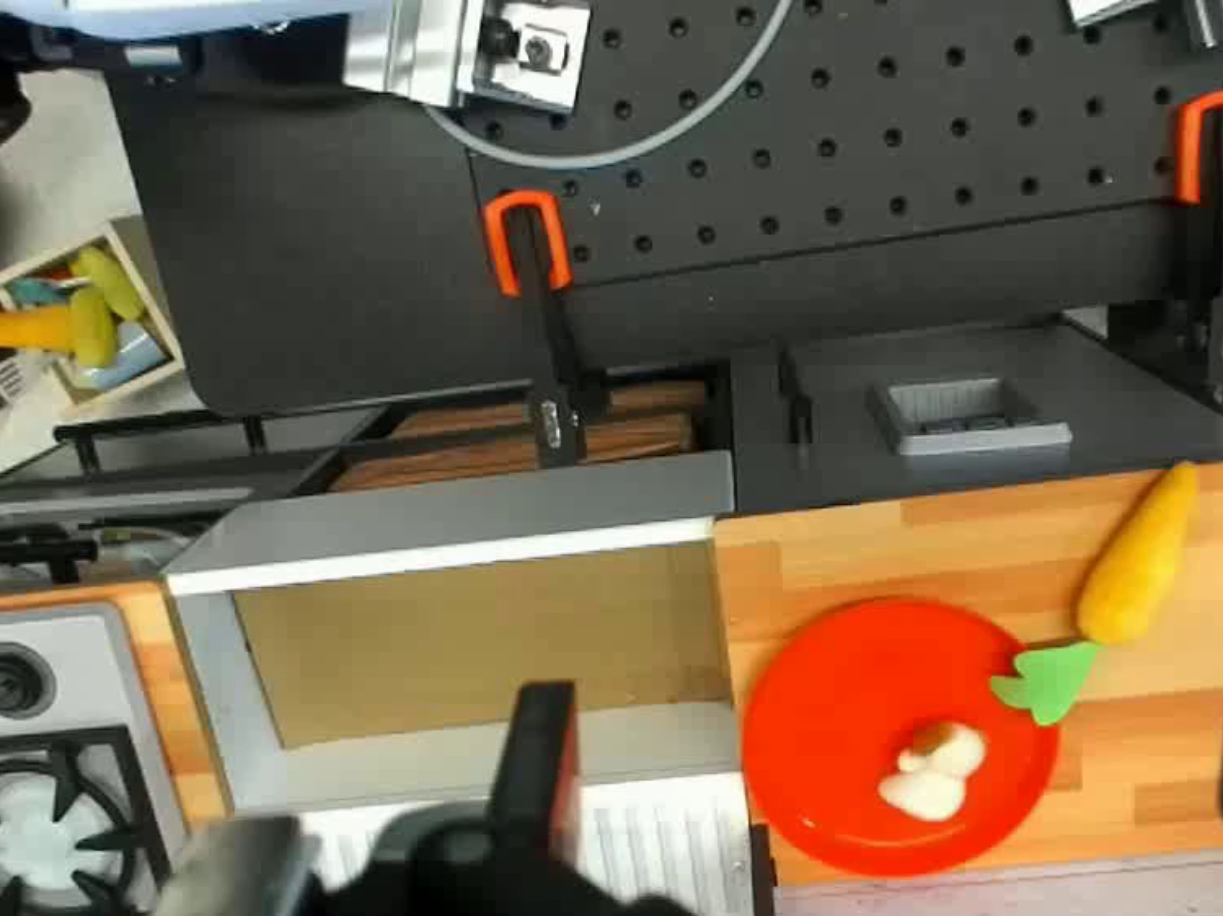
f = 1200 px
Operator: Would a finger opening of 4 inches be too small for the red plate located at (881, 670)? Write 1 for yes and 0 for no.
Robot: 1
Operator: Which way, right or left, should the red plate located at (881, 670) be shifted to be centred horizontally in the image?
Robot: Left
